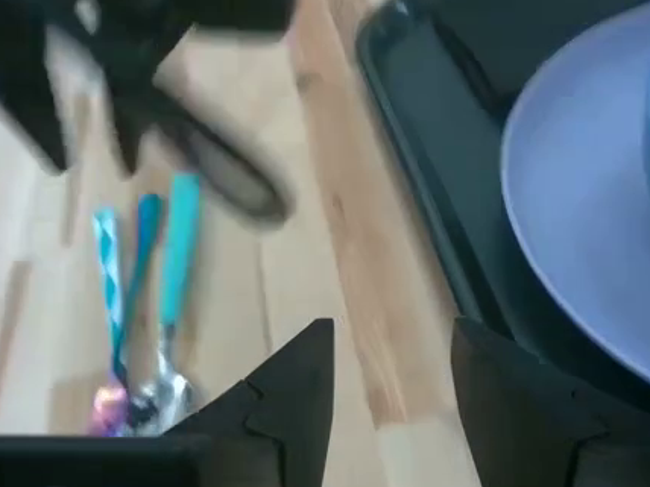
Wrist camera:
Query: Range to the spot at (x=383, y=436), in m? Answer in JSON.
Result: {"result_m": 0.23}
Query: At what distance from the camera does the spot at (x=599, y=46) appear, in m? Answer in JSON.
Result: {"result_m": 0.28}
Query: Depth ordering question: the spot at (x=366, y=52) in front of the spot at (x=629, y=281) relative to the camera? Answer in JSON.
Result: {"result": false}
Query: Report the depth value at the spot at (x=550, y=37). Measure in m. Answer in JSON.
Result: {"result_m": 0.34}
